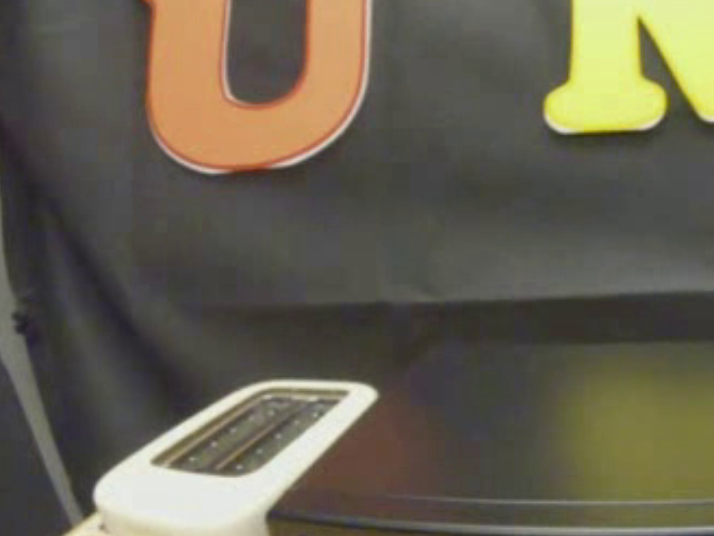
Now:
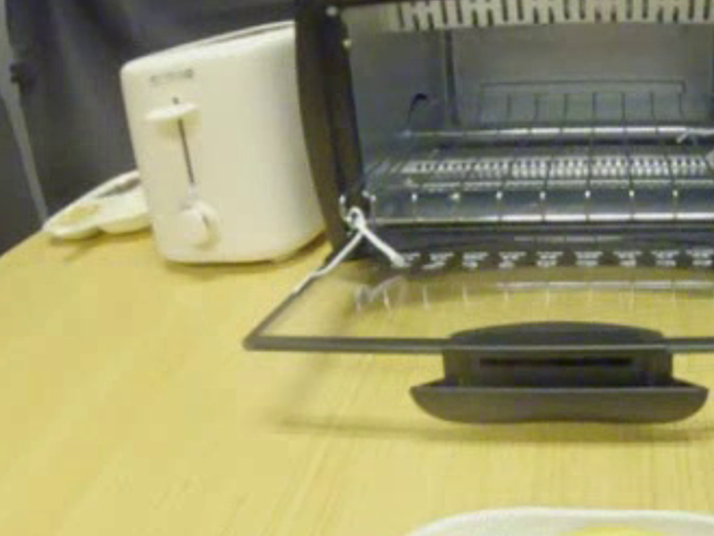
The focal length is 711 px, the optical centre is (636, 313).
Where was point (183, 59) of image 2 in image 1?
[165, 519]
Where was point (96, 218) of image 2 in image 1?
out of view
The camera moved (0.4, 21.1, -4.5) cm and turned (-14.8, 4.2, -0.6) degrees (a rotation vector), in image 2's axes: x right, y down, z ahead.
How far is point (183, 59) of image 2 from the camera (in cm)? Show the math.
In image 1: (165, 519)
Lens distortion: too large to triangulate
Depth by eye ≈ 33.2 cm
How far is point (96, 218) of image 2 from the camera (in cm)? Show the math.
In image 1: out of view, so can't triangulate
Depth by eye ≈ 46.5 cm
